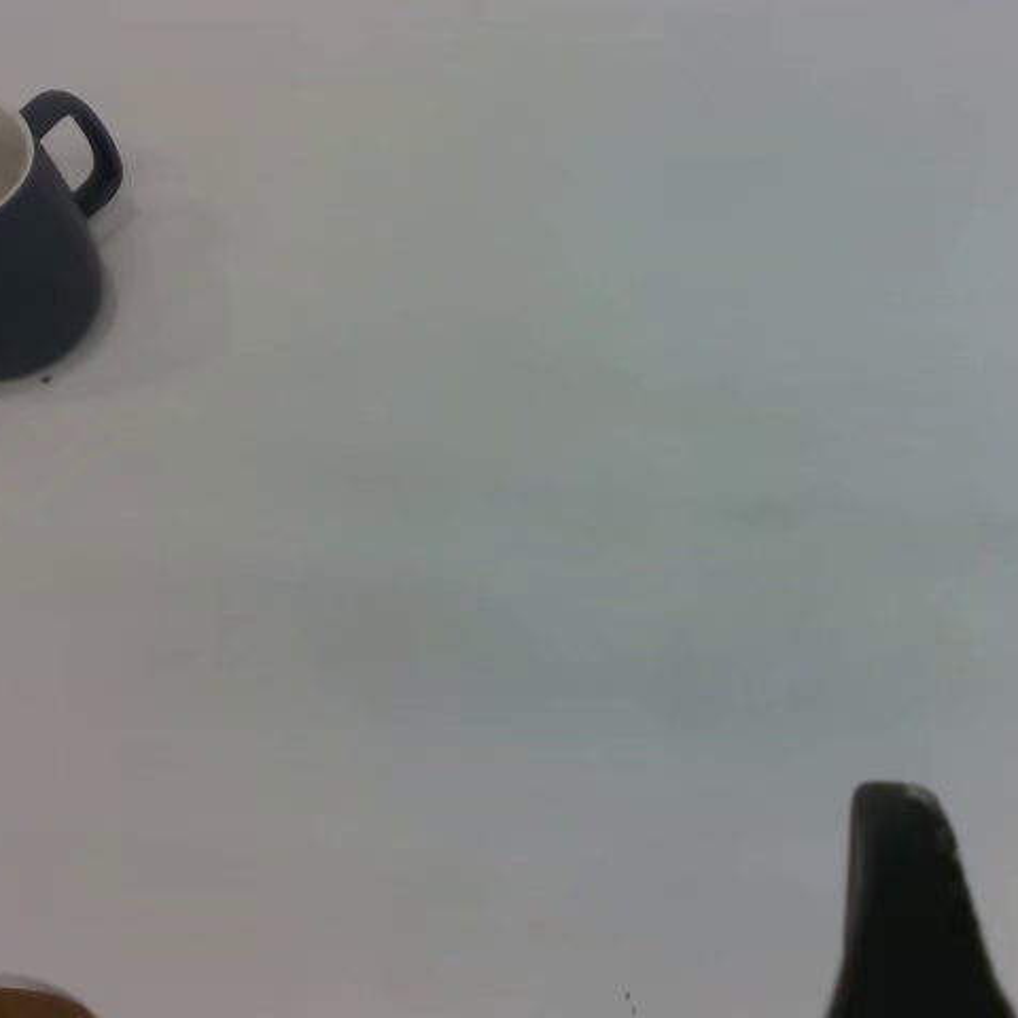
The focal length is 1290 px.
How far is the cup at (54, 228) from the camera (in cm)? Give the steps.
Real size ≈ 10.9 cm
Edges: (54, 92), (54, 361)
Apparent size = 361 - 92 = 269 px
Depth = focal length × real size / apparent size = 1290 × 10.9 / 269 = 52.3 cm
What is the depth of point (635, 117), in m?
0.650
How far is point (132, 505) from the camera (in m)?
0.521
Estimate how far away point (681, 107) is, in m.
0.656
